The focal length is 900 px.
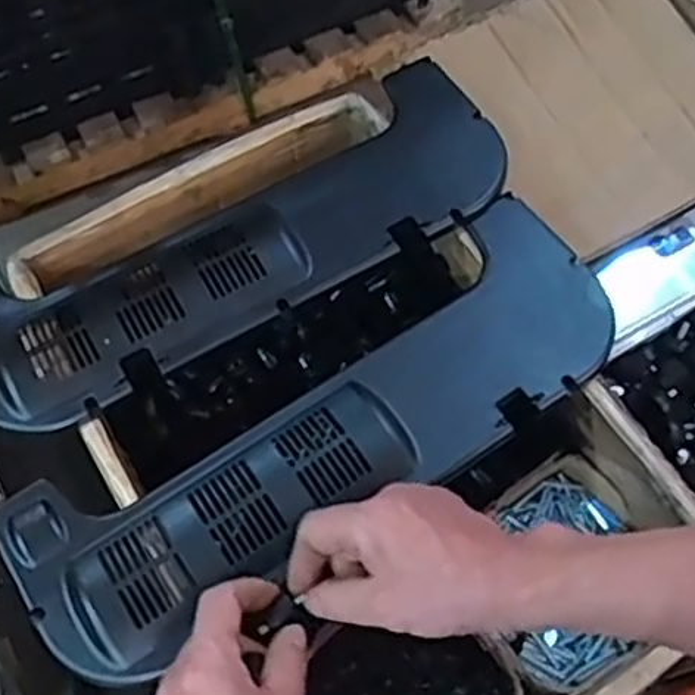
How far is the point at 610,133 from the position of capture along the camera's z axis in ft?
2.775

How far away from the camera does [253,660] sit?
0.547 metres

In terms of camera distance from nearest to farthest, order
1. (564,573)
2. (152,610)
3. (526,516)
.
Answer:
(564,573)
(152,610)
(526,516)

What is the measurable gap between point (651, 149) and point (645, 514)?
0.346m

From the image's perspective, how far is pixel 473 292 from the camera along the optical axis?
0.724 metres

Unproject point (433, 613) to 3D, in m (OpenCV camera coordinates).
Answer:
(0.049, 0.150, 0.518)

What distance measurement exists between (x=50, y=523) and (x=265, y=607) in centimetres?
17.7

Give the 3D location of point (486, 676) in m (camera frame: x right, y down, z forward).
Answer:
(0.106, 0.250, 0.700)

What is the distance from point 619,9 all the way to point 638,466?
1.561 ft

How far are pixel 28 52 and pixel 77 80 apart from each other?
107mm

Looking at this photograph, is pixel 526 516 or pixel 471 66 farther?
pixel 471 66

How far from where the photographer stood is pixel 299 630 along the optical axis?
56.4 centimetres

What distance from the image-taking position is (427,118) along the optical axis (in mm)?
798

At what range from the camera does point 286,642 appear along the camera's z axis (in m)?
0.552

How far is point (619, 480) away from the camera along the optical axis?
738mm

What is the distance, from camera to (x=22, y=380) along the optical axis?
675 mm

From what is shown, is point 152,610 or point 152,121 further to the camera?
point 152,121

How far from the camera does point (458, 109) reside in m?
0.795

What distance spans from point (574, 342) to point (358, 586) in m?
0.265

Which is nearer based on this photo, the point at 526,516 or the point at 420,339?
the point at 420,339

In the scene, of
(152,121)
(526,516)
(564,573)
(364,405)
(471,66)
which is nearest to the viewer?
(564,573)

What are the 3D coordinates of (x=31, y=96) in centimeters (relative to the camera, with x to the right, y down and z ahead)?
(-64.4, -51.2, 181.4)

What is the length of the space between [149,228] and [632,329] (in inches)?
17.31
